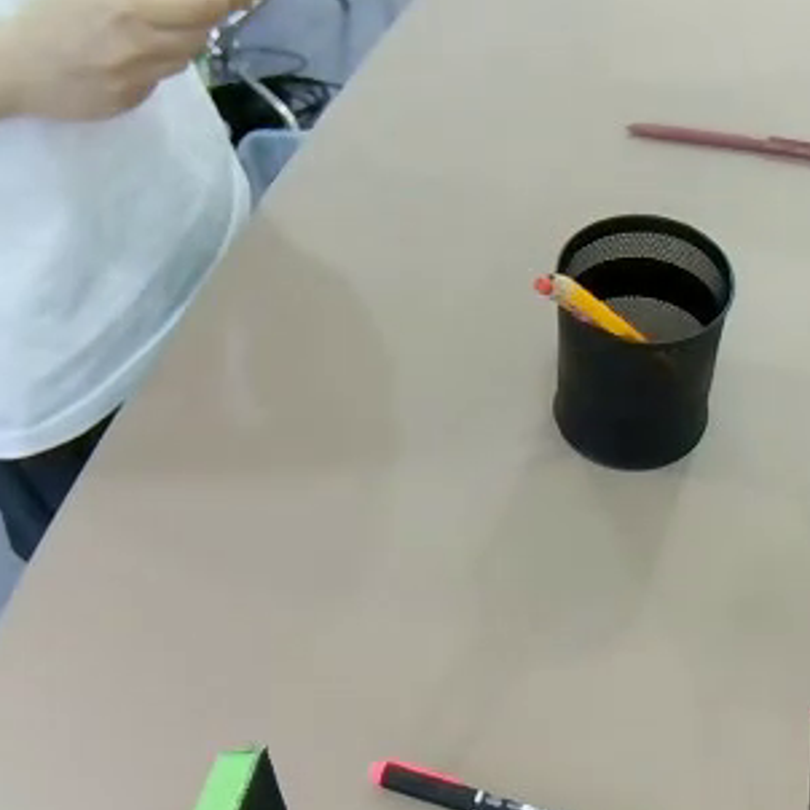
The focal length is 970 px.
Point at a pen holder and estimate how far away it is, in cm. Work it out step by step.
Position in the image: (631, 400)
Edge pixels: (641, 468), (646, 216)
Apparent size = √((646 - 641)² + (468 - 216)²) = 252 px
Actual size ≈ 12.6 cm
Distance = focal length · actual size / apparent size = 970 · 12.6 / 252 = 48.5 cm
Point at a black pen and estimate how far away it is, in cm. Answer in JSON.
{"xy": [395, 776], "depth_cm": 40.4}
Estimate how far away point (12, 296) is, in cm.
55.4
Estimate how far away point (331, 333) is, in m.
0.55
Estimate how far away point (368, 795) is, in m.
0.41
